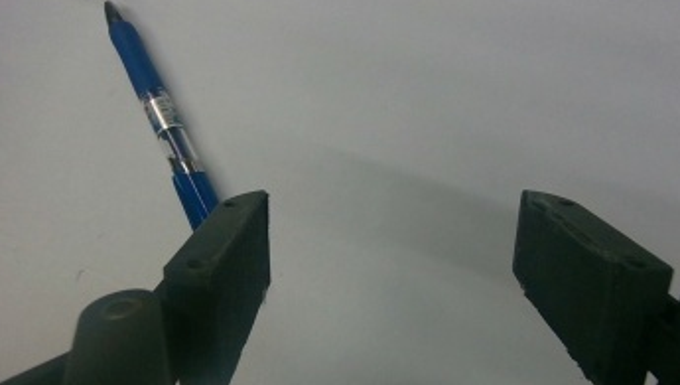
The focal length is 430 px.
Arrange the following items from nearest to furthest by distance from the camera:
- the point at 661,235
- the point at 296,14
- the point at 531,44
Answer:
the point at 661,235, the point at 531,44, the point at 296,14

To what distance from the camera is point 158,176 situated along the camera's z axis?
0.613 feet

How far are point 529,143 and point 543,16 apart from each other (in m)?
0.05

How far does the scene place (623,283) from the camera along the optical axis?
2.60 inches

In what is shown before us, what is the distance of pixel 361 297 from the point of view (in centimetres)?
16.1

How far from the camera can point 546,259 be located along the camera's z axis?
3.42 inches

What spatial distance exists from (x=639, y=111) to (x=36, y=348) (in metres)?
0.26

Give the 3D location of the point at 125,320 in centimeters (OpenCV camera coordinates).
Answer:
(-3.2, 1.9, 6.4)

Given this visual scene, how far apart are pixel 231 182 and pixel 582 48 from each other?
0.481ft

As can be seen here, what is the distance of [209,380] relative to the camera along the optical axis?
70 mm

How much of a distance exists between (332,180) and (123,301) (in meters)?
0.11

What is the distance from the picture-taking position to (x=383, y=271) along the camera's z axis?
16.1 centimetres

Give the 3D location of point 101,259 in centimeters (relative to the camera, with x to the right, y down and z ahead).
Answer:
(-10.3, 2.9, 18.7)

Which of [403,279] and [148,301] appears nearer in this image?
[148,301]

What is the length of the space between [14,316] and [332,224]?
5.86 inches

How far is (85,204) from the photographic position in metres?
0.19

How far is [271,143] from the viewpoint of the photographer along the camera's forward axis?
0.18 m

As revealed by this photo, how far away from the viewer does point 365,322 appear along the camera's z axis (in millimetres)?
159

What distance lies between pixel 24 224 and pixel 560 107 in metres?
0.23

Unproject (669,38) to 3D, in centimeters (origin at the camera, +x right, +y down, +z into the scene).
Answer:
(12.0, -5.6, 15.2)

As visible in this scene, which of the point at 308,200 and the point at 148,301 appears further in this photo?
the point at 308,200

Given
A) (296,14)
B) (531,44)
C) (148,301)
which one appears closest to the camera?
(148,301)
